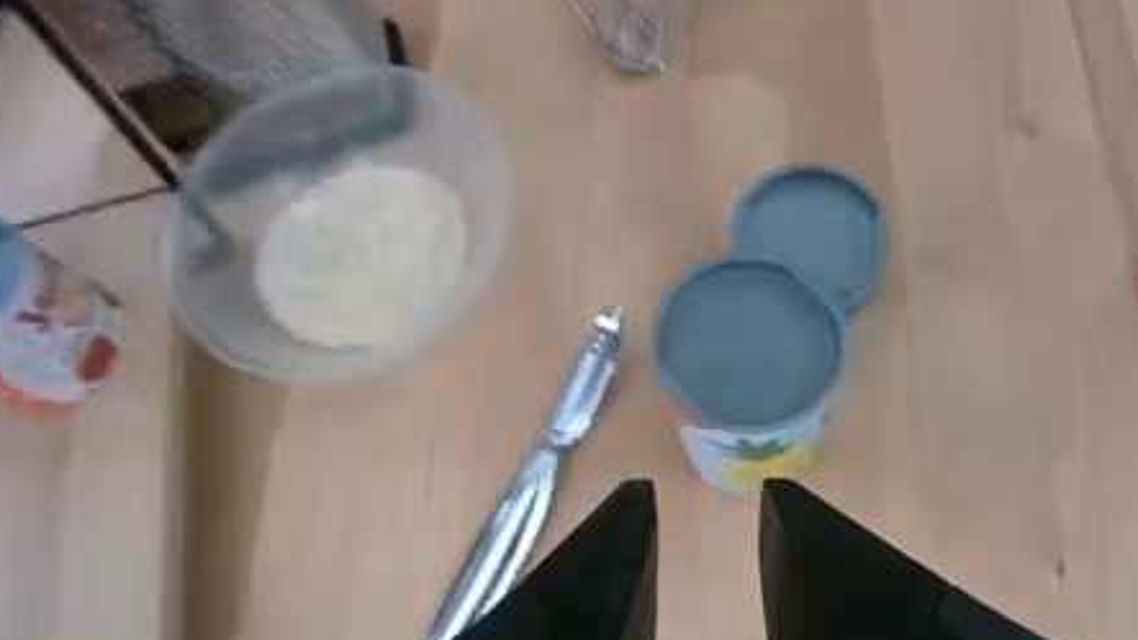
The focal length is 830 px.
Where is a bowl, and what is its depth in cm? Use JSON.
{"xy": [371, 114], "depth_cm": 40.7}
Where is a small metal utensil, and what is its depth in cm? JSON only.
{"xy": [507, 538], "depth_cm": 33.5}
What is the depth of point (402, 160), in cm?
41.4
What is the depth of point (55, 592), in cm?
31.0
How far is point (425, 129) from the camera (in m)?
0.41
